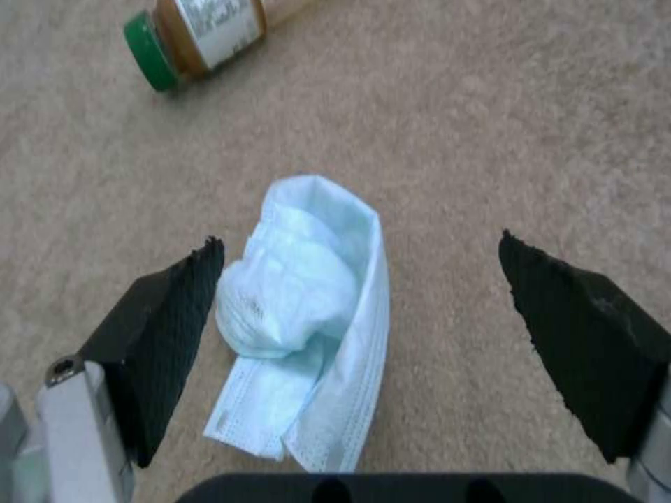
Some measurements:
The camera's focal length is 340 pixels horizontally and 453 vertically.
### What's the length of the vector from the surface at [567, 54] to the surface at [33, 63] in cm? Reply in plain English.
Around 43.6 cm, point to point.

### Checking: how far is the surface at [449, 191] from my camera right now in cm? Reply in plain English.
Around 19.7 cm.

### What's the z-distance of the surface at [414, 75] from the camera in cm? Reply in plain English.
Its depth is about 23.0 cm.

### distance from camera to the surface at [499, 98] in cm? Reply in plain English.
It's about 21.2 cm away.

